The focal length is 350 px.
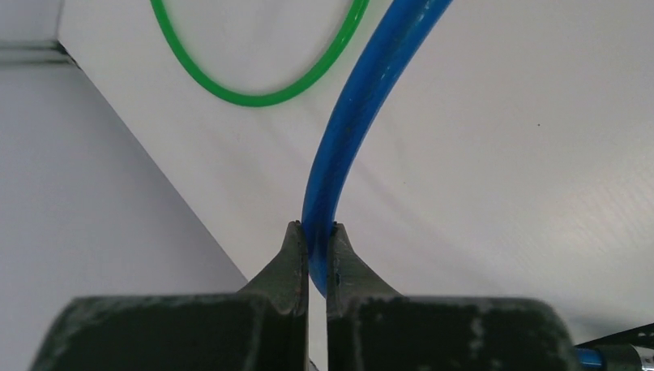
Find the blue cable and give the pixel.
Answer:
(360, 96)

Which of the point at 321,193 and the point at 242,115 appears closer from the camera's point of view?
the point at 321,193

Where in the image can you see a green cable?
(254,97)

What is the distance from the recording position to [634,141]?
0.24 metres

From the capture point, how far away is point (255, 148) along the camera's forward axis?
408 millimetres

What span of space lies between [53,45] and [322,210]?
2.191 ft

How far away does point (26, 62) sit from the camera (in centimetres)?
53.3

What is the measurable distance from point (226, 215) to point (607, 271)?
411 millimetres

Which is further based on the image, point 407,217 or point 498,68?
point 407,217

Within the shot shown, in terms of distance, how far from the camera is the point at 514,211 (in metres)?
0.29

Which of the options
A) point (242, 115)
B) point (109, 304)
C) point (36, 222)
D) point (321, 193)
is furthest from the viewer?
point (36, 222)

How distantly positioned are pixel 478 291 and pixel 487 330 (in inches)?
13.24

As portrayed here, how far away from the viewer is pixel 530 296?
308 millimetres

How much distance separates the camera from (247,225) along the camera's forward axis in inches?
18.08

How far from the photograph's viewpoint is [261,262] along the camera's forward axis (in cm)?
47.1

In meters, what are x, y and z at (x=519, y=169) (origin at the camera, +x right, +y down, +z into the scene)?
(0.155, -0.013, 0.279)

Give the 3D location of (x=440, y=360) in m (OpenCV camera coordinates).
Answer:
(0.010, 0.016, 0.031)

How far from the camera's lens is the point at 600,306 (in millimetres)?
283

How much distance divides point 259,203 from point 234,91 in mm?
137
